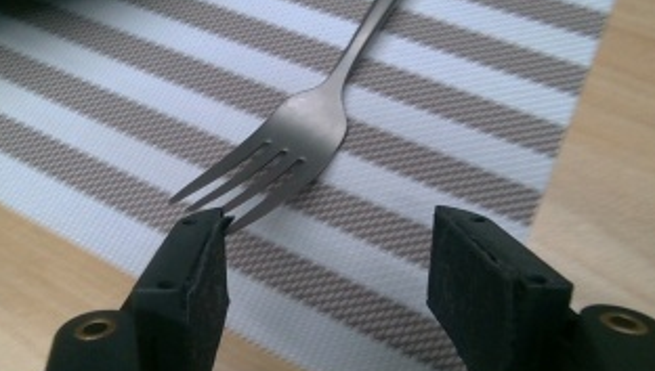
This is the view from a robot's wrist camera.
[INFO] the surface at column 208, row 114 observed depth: 6 inches.
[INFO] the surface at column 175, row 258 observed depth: 3 inches.
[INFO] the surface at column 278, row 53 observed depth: 6 inches.
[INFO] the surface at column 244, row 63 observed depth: 6 inches.
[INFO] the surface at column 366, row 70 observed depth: 6 inches.
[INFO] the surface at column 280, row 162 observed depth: 5 inches.
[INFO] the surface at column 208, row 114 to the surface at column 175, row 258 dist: 3 inches.
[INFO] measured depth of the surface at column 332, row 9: 6 inches.
